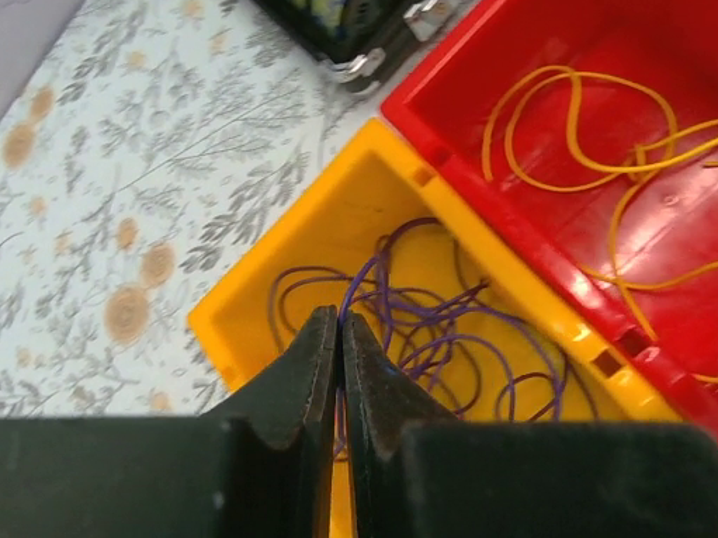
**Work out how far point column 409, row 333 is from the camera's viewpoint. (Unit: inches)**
around 10.5 inches

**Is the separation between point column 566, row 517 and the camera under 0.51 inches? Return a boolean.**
false

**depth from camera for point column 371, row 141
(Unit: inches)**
around 8.4 inches

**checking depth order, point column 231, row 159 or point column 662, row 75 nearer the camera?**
point column 662, row 75

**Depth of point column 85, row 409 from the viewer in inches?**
around 14.4 inches

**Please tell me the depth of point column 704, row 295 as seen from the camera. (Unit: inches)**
around 8.8 inches

